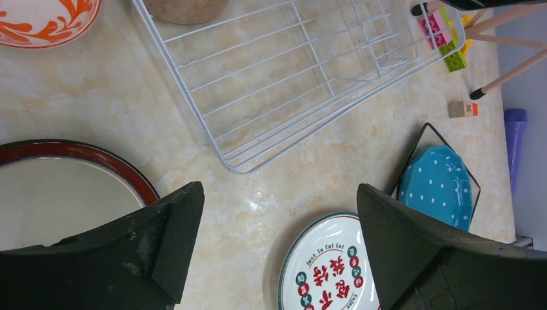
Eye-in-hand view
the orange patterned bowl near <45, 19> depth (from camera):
26 cm
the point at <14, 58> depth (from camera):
26 cm
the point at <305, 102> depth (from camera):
41 cm
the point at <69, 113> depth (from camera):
28 cm
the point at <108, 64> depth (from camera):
30 cm
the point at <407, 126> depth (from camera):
51 cm
